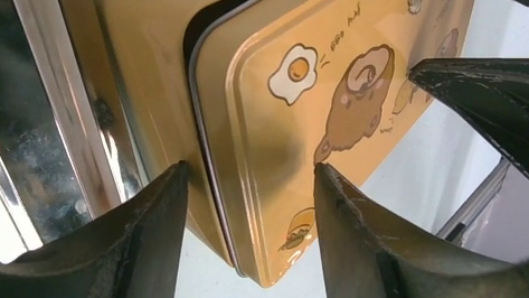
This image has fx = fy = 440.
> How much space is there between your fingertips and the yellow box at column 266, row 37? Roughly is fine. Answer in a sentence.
The yellow box is 53 mm away.
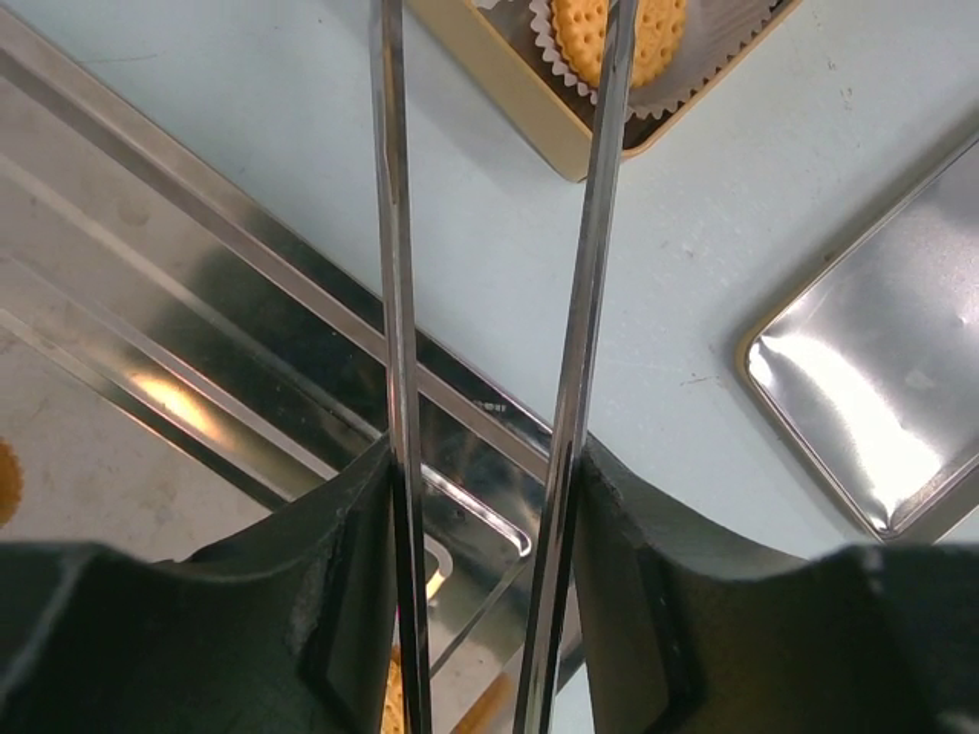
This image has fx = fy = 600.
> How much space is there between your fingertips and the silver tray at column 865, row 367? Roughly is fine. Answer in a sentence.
The silver tray at column 865, row 367 is 178 mm away.
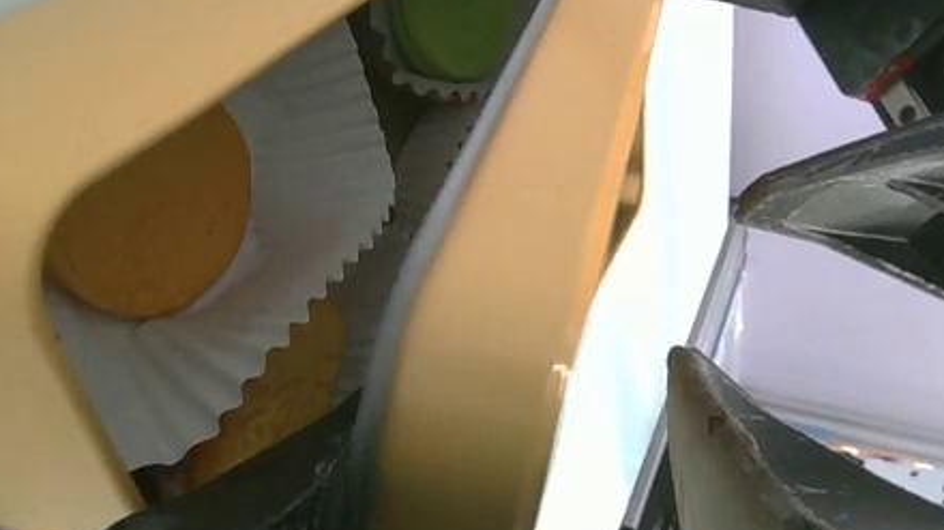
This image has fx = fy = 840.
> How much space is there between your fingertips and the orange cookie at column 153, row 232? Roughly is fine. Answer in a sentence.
The orange cookie at column 153, row 232 is 68 mm away.
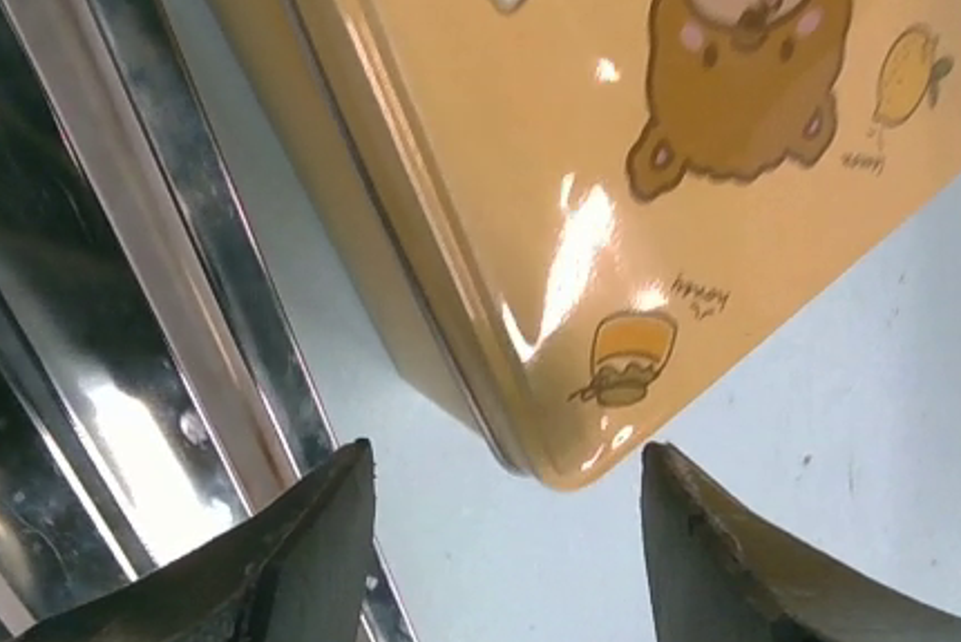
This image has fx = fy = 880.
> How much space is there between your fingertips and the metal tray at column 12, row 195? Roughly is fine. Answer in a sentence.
The metal tray is 90 mm away.
